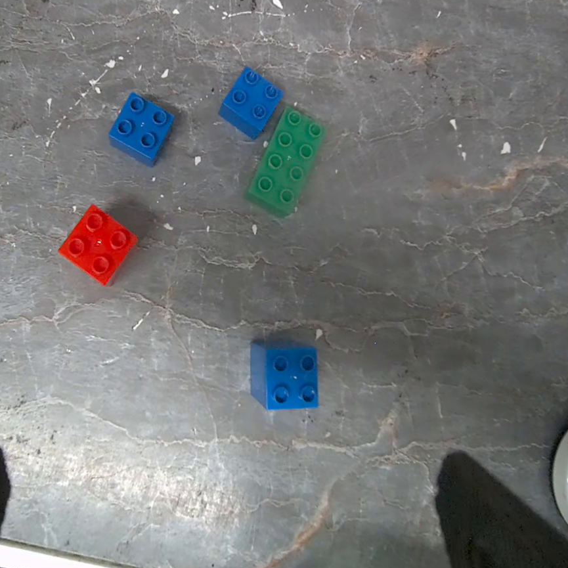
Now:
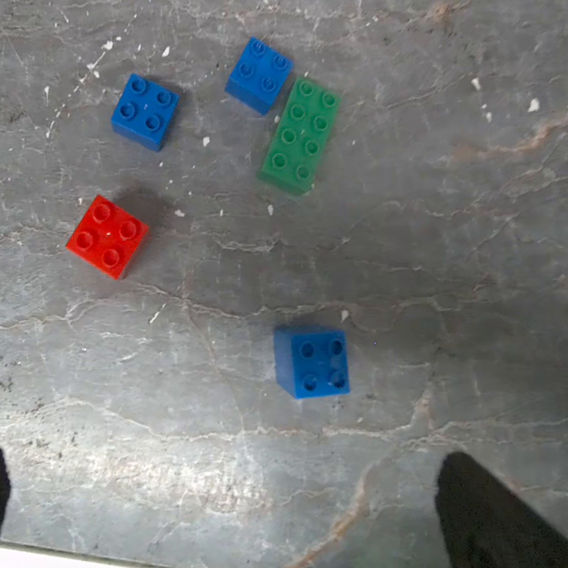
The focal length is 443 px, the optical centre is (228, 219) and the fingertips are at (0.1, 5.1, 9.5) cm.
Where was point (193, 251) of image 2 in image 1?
[178, 263]
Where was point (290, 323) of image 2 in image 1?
[267, 338]
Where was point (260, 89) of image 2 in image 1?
[251, 115]
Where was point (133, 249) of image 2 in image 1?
[122, 258]
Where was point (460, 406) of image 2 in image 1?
[423, 427]
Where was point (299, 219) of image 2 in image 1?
[281, 240]
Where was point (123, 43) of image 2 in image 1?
[124, 62]
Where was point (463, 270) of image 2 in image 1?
[433, 298]
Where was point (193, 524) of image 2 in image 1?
[162, 527]
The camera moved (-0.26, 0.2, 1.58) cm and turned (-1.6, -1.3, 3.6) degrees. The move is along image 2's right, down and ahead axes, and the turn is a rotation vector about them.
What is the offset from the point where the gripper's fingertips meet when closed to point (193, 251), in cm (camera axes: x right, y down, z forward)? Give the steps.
In image 1: (178, 263)
Lens distortion: small
With the camera's turn undone = (178, 263) rotated by (1.6, 1.3, -3.6) degrees = (191, 253)
Disparity in x = 191 - 193 = -2 px, too small to triangulate
Depth by eye ~ 27.9 cm
Right of the camera = (x - centre x) * depth / focal length = (193 - 228) * 27.9 / 443 = -2.2 cm
Down from the camera = (y - centre y) * depth / focal length = (251 - 219) * 27.9 / 443 = 2.0 cm
From the fingertips = (right, down, depth) - fingertips = (-2.2, 2.0, 27.9) - (0.1, 5.1, 9.5) = (-2.3, -3.1, 18.4) cm
Between the fingers? no
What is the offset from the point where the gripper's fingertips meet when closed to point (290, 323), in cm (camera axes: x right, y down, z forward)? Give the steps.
In image 1: (267, 338)
Lens distortion: small
With the camera's turn undone = (267, 338) rotated by (1.6, 1.3, -3.6) degrees = (284, 322)
Disparity in x = 284 - 290 = -6 px, too small to triangulate
Depth by eye ~ 28.1 cm
Right of the camera ~ 4.0 cm
Down from the camera ~ 6.1 cm
From the fingertips = (right, down, depth) - fingertips = (4.0, 6.1, 28.1) - (0.1, 5.1, 9.5) = (3.9, 1.0, 18.6) cm
Between the fingers? no
